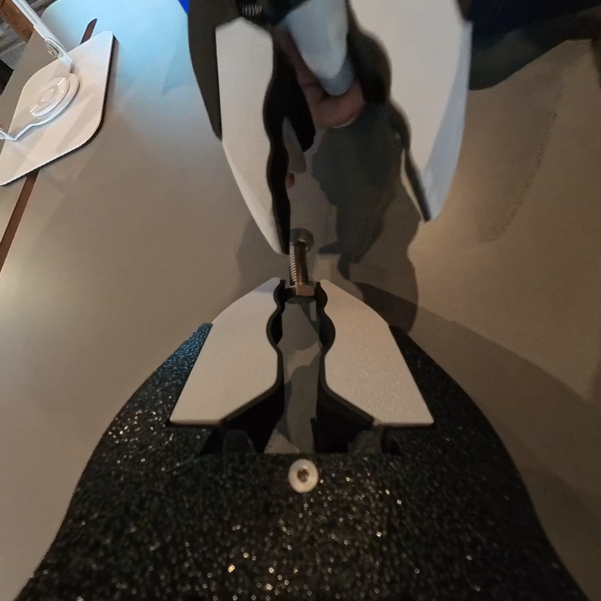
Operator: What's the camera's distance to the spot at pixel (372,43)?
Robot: Approx. 8.7 centimetres
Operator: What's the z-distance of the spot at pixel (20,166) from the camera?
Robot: Approx. 30.2 centimetres
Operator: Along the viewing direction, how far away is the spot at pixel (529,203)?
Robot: Approx. 13.2 centimetres
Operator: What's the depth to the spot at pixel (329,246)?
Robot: Approx. 15.8 centimetres
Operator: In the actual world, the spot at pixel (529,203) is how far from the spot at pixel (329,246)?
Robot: Approx. 10.6 centimetres
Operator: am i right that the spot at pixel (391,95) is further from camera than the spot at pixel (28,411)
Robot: No
